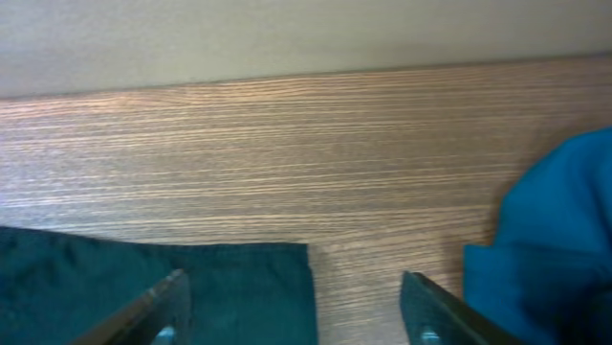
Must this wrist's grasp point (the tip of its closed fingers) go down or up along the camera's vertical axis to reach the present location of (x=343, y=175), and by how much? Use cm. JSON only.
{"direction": "up", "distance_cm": 3.2}

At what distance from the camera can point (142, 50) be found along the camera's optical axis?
0.209 meters

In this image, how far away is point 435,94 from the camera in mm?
271

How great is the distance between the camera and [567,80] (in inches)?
11.68

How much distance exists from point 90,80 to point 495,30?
1.048ft

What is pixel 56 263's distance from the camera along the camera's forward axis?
0.598 ft

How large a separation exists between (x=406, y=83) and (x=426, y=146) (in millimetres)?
63

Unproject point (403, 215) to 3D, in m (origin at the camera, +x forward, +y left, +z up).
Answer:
(0.218, -0.070, -0.031)

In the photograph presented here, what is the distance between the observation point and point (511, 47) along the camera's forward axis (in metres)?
0.278

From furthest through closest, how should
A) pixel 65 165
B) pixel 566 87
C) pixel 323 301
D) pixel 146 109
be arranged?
1. pixel 566 87
2. pixel 146 109
3. pixel 65 165
4. pixel 323 301

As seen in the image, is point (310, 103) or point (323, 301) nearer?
point (323, 301)

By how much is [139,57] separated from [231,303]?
0.575 feet

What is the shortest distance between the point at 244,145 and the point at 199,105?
0.050 meters

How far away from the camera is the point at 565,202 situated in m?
0.216

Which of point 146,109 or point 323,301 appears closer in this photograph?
point 323,301

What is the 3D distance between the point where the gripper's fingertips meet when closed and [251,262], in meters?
0.106

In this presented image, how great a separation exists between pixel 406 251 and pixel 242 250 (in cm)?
10.8

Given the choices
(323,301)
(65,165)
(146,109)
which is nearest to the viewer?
(323,301)

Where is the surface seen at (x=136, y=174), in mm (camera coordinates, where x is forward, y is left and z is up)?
(211, 114, -2)

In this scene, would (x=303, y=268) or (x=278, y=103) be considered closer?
(x=303, y=268)

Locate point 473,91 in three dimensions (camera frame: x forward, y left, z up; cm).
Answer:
(27.7, -15.3, 7.2)

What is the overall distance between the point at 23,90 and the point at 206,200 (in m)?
0.158

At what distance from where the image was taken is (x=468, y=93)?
275 mm

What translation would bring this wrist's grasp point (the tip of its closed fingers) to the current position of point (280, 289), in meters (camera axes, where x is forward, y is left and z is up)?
(0.093, 0.013, -0.037)

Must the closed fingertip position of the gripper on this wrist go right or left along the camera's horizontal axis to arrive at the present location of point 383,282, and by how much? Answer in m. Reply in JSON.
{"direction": "right", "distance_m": 0.052}

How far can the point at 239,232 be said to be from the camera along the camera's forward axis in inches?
7.93

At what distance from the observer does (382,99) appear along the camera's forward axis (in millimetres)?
263
